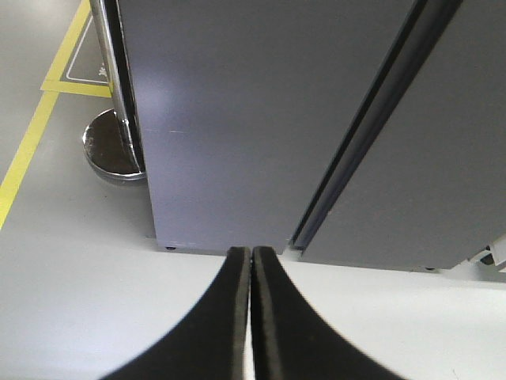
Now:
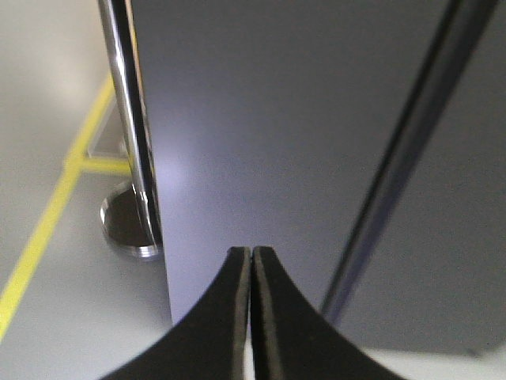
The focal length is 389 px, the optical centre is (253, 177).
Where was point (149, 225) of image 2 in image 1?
[130, 141]
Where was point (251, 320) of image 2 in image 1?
on the gripper
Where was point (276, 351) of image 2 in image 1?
on the gripper
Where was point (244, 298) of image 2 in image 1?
on the gripper
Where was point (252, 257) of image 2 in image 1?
on the gripper
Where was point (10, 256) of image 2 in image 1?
out of view
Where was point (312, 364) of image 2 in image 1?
on the gripper
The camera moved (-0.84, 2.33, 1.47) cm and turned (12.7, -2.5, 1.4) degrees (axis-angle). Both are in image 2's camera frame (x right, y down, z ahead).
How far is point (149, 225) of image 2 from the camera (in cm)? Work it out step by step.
Same point in image 1: (130, 141)
Lens distortion: small
Corrected for the turn = (130, 141) rotated by (-12.7, 2.5, -1.4) degrees = (148, 230)
Parallax in y = 230 − 225 = 5 px, too small to triangulate
Depth by eye ≈ 132.2 cm
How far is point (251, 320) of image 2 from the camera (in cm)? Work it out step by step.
Same point in image 1: it moves with the camera, so can't triangulate
Depth by eye ≈ 10.1 cm
